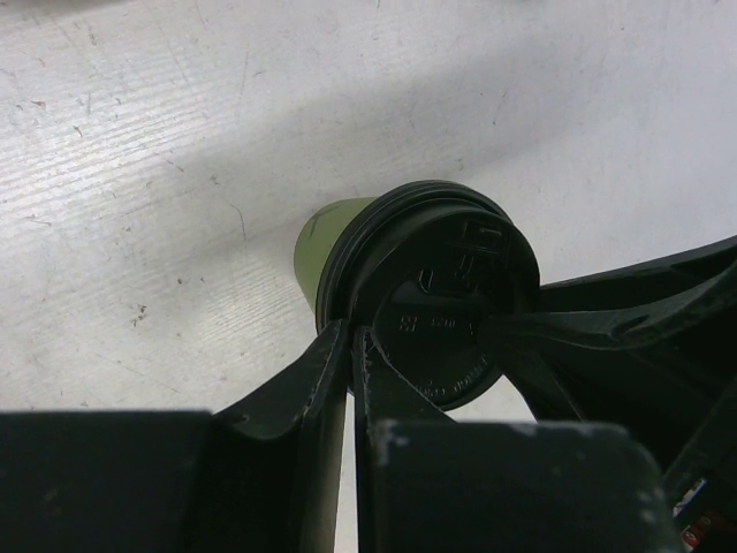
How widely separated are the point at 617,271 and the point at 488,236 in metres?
0.043

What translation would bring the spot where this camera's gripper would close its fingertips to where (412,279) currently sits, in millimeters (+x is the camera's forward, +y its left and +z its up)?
(3, -21, 18)

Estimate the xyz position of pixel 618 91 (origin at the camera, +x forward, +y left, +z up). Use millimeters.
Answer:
(317, -179, 134)

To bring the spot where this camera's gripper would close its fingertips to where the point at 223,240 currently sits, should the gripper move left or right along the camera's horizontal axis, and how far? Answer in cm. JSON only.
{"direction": "left", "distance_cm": 7.2}

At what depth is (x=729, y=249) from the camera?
11.2cm

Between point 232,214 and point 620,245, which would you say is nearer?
point 232,214

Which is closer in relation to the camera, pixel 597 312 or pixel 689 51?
pixel 597 312

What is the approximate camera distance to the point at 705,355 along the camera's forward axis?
83 mm

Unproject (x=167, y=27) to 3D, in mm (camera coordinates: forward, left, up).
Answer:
(213, 94, 121)

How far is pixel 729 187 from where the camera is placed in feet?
1.253

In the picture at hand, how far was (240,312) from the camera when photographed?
258 millimetres

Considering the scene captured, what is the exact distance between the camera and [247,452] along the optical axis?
43 millimetres

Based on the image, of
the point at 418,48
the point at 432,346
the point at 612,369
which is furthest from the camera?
the point at 418,48

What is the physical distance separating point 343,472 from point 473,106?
255 millimetres

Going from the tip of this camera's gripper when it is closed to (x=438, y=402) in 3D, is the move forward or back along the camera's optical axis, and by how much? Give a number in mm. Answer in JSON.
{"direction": "forward", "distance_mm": 22}

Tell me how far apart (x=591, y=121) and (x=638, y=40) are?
0.212 ft

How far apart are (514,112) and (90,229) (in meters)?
0.256

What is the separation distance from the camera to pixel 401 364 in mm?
160

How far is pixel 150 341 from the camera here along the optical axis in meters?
0.243

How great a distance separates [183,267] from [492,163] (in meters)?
0.200

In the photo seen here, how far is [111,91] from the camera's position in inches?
8.30

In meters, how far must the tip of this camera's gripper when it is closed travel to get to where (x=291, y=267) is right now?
0.122

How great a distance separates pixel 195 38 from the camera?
218 mm

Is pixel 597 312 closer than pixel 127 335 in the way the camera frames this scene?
Yes

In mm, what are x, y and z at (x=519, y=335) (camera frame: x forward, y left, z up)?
(144, -49, -17)

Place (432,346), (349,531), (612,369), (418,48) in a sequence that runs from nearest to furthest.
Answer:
(612,369) < (432,346) < (418,48) < (349,531)

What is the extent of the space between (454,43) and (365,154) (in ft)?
0.280
